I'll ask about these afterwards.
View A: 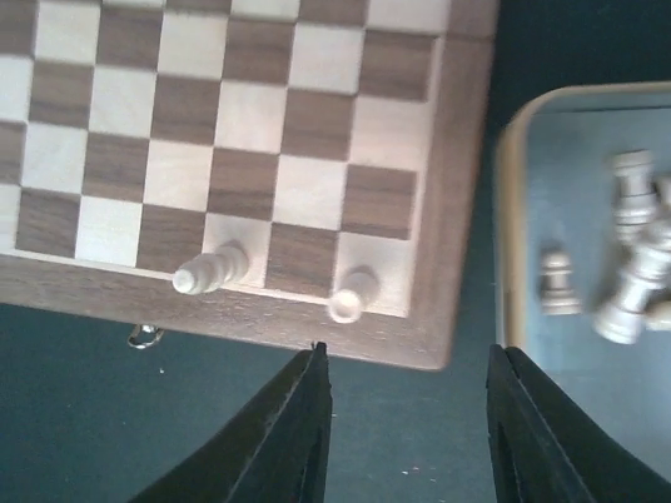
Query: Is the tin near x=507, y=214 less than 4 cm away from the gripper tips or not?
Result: no
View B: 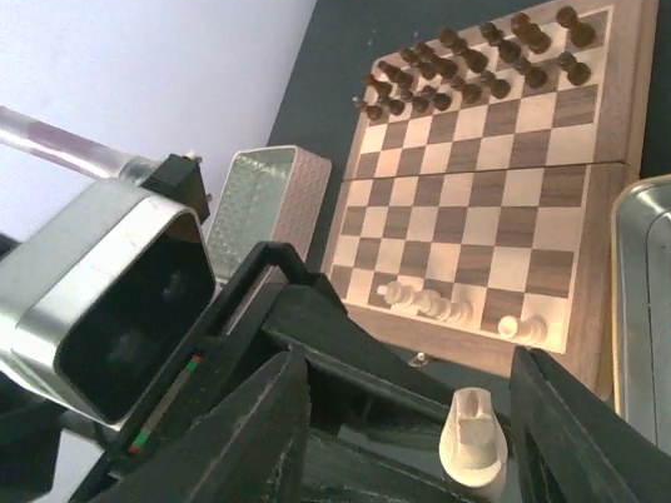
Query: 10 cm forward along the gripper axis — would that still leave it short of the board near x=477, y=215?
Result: yes
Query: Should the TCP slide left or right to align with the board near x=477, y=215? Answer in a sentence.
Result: The lateral correction needed for the board near x=477, y=215 is to the right.
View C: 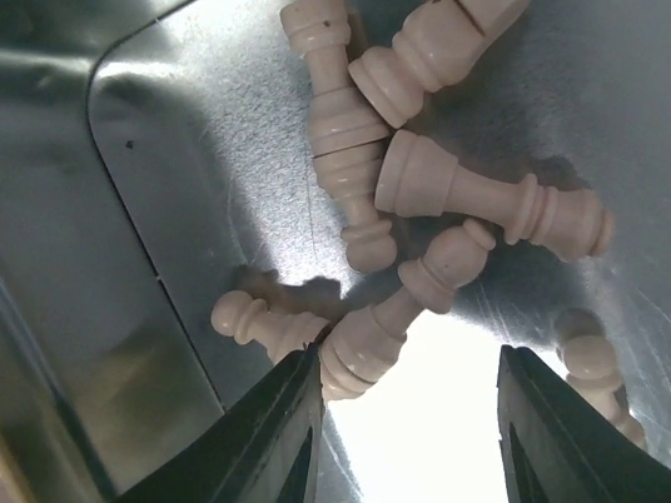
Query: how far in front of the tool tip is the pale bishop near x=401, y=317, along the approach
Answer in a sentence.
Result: To be level with the pale bishop near x=401, y=317, the gripper must still advance 1.6 cm.
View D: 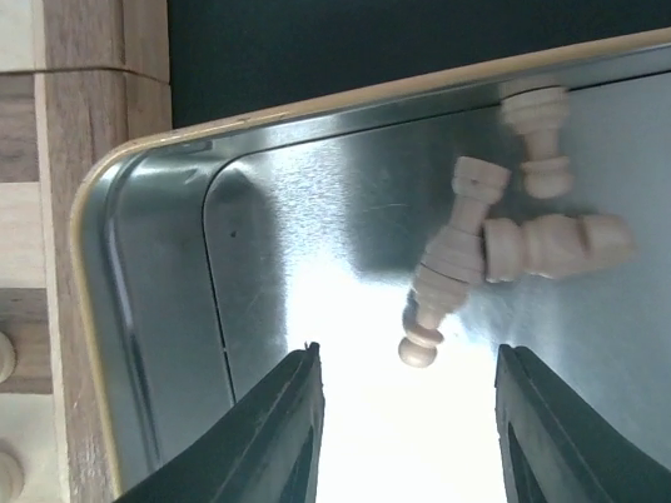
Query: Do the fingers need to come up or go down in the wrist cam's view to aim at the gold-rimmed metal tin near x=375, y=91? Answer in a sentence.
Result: Per the wrist feed, pointing the jaws at the gold-rimmed metal tin near x=375, y=91 needs a move up.
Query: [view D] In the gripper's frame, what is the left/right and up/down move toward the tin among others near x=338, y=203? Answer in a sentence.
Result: For the TCP to aim directly at the tin among others near x=338, y=203, the required in-plane correction is 2.1 cm to the left and 0.9 cm up.
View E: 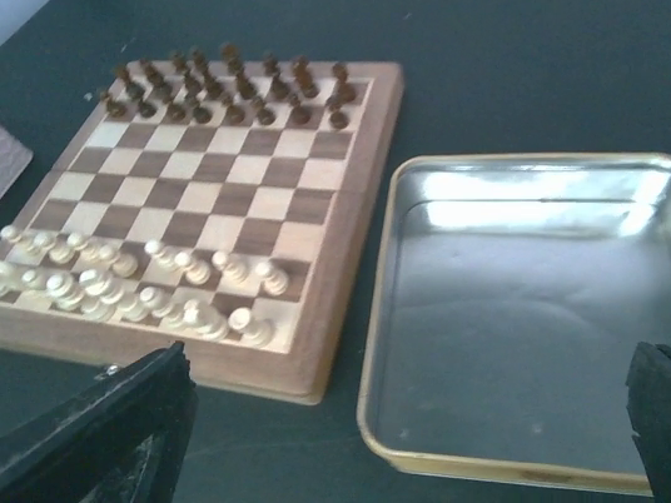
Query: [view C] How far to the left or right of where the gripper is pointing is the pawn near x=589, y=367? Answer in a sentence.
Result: Measured sideways from the fingers, the position of the pawn near x=589, y=367 is 3.9 cm to the right.
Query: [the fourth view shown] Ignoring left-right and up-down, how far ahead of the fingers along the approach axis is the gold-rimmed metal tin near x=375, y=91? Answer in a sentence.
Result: Along where the gripper points, the separation between its tips and the gold-rimmed metal tin near x=375, y=91 is 1.8 cm.
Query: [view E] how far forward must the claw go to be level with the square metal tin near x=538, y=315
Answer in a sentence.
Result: The forward distance from the fingertips along the tool axis to the square metal tin near x=538, y=315 is 17.8 cm.
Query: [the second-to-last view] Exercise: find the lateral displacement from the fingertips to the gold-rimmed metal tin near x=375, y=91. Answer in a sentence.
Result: Laterally, the gold-rimmed metal tin near x=375, y=91 lies away from the gripper tips by 0.7 cm to the left.
